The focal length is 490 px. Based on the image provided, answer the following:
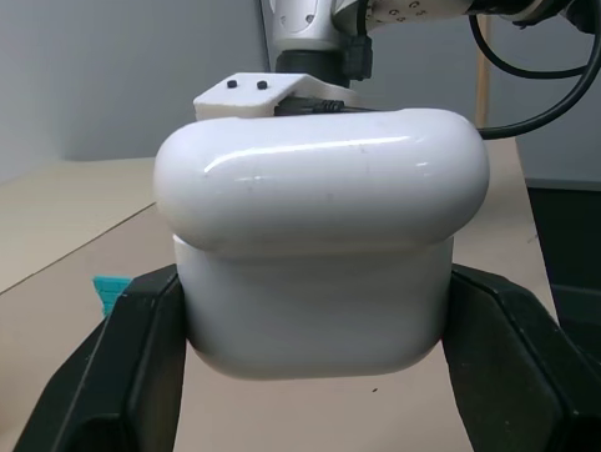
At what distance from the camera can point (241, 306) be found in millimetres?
84

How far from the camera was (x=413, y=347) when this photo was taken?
0.088 metres

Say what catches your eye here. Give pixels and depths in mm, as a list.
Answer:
- white case [323, 247]: 76 mm

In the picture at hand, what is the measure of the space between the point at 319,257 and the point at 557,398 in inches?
1.52

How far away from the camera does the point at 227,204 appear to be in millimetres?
70

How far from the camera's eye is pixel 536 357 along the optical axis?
0.218ft

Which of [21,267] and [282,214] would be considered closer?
[282,214]

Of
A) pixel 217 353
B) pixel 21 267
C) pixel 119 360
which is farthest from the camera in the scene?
pixel 21 267

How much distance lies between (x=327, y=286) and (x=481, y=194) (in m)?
0.028

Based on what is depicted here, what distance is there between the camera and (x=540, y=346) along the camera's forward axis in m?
0.068

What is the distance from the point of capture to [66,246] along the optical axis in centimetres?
46.5

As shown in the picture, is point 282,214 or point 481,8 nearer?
point 282,214

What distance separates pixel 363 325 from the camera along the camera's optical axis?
8.7 centimetres

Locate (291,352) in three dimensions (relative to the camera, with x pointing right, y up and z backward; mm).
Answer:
(-2, -23, -88)

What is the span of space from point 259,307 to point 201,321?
1.1 centimetres

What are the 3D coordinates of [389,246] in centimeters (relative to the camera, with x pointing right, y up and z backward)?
(1.4, -0.3, -7.7)

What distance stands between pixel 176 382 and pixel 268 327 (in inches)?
0.73

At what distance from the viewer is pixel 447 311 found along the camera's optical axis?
0.092 m
